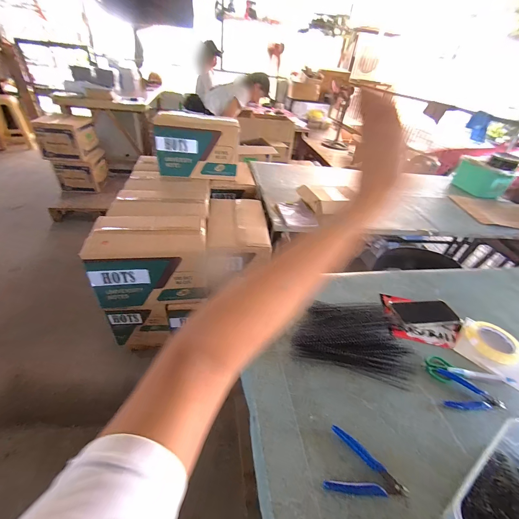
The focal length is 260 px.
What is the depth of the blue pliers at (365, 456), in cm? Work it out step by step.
Edges: (324, 488), (406, 488)
Actual span across the line of sight ≈ 12.5 cm
Apparent span = 406 − 324 = 82 px
Depth = focal length × actual span / apparent span = 260 × 12.5 / 82 = 39.6 cm
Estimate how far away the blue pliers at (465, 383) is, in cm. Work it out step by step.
Edges: (439, 368), (504, 409)
Actual span across the line of sight ≈ 15.1 cm
Apparent span = √((504 − 439)² + (409 − 368)²) = 77 px
Depth = focal length × actual span / apparent span = 260 × 15.1 / 77 = 51.0 cm
